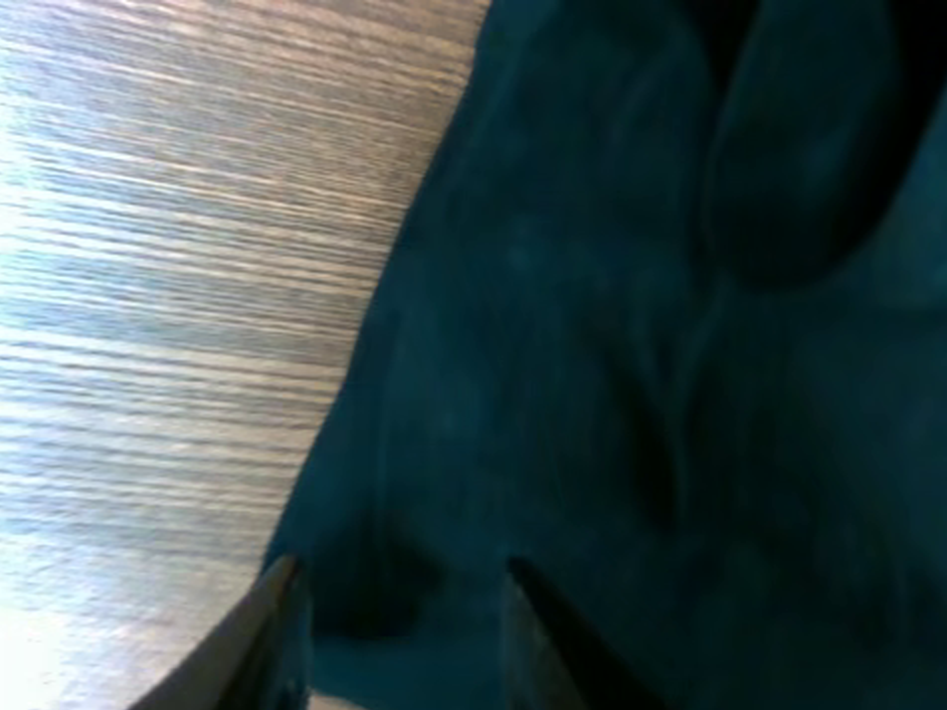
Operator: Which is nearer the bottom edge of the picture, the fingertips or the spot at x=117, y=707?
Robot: the spot at x=117, y=707
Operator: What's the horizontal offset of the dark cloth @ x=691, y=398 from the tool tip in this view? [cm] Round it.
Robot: 6 centimeters to the right
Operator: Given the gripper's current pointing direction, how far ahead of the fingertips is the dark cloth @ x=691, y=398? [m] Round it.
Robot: 0.05 meters
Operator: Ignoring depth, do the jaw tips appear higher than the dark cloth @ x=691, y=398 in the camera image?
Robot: no
